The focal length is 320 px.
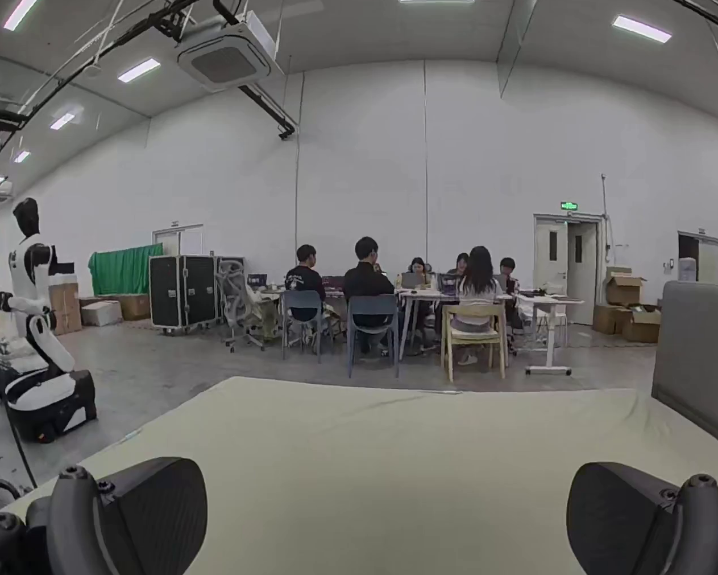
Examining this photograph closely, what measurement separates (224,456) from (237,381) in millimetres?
690

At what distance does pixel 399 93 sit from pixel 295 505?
6.881 m

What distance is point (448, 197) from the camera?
225.67 inches

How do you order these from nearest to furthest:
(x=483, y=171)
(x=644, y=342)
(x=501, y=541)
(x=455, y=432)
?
(x=501, y=541) → (x=455, y=432) → (x=644, y=342) → (x=483, y=171)

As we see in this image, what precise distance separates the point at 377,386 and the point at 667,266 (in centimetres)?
683.6

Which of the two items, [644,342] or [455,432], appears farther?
[644,342]

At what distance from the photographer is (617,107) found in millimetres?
4749

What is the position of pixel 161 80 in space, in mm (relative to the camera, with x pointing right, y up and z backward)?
(-4575, 4722, -5564)

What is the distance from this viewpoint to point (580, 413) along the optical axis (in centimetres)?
94.6

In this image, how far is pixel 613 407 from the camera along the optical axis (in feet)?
3.074

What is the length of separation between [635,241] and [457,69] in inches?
200.37

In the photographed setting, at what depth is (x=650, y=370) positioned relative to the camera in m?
2.514

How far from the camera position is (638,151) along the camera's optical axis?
4.730 meters

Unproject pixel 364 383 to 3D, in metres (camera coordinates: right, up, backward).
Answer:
(0.043, -0.860, -2.802)

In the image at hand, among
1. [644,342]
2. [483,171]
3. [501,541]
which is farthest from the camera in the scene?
[483,171]

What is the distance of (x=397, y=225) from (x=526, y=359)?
3.492 metres

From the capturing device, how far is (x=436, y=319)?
4.374 metres

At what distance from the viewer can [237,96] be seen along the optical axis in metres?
6.561

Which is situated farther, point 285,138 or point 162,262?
point 285,138

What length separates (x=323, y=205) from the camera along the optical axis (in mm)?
6248

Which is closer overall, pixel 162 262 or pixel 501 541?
pixel 501 541

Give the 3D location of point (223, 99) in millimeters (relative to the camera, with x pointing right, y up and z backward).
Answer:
(-3365, 4548, -6646)

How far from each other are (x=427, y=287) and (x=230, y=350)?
106.13 inches
